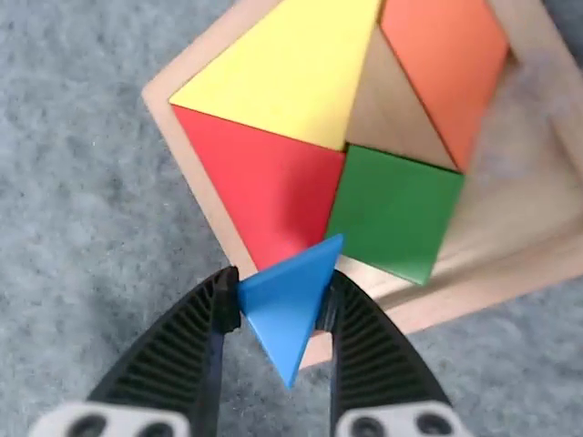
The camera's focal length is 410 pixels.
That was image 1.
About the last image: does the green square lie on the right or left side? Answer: Right
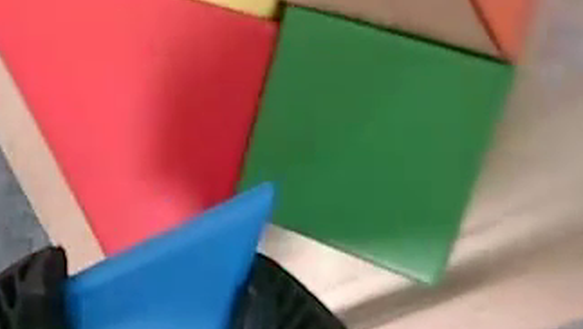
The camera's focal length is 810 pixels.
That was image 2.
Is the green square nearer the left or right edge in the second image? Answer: Right
